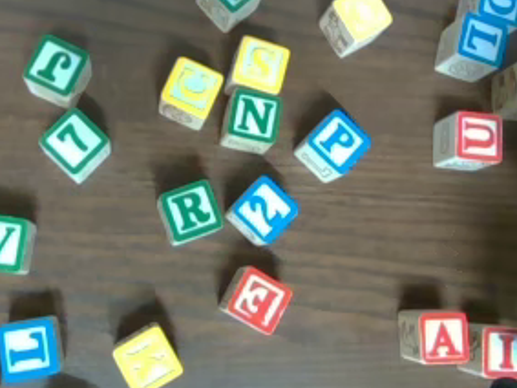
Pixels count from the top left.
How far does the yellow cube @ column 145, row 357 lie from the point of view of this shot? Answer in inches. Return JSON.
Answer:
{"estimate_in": 13.0}
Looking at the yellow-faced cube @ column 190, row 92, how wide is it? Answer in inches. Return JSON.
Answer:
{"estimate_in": 1.2}
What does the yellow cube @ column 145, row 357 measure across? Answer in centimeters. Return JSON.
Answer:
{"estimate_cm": 3.0}
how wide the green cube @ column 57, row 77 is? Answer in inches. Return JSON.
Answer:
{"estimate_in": 1.4}
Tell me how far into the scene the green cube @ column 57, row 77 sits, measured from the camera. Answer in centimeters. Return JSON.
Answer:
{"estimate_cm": 34.5}
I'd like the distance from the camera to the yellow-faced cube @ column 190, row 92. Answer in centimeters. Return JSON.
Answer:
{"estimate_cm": 35.2}
